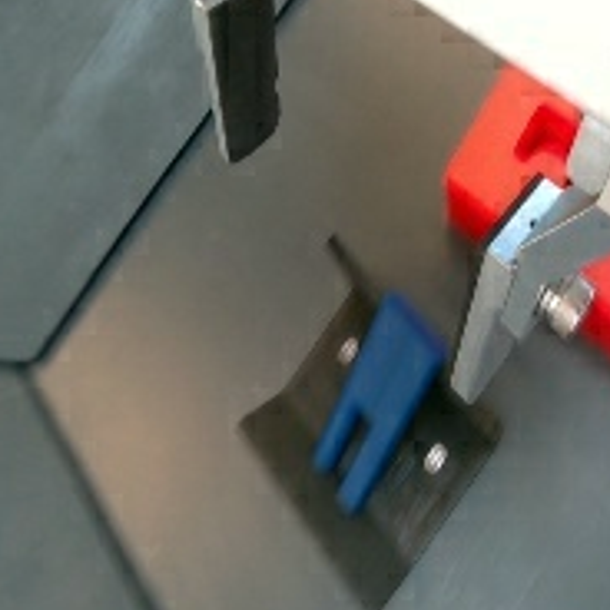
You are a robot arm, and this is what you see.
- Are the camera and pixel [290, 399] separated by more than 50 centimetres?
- No
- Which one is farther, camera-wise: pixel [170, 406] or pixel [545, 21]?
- My answer is pixel [170, 406].
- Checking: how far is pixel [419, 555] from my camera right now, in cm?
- Roughly 30.4 centimetres.
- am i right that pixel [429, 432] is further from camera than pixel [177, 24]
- No
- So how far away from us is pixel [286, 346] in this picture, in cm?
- Maybe 36.5 centimetres.
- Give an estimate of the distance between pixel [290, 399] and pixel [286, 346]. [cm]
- About 3.1 centimetres, straight-line.
